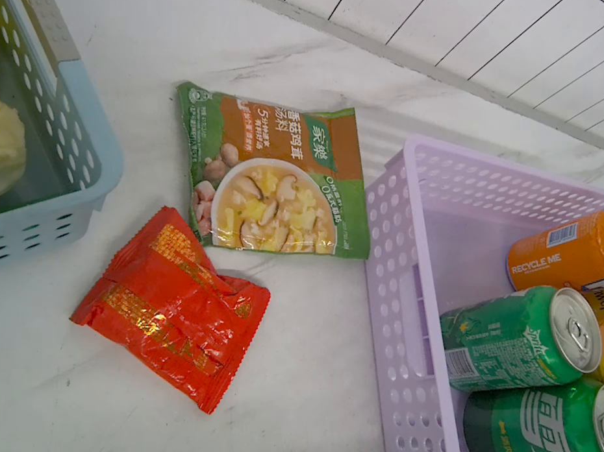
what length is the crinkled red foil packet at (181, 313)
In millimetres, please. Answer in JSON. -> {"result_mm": 98}
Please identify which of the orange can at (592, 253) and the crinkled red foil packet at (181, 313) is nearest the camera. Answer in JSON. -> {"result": "crinkled red foil packet"}
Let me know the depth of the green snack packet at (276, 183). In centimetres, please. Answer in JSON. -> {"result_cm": 33.5}
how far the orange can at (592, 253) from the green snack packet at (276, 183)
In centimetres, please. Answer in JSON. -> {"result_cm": 27.7}
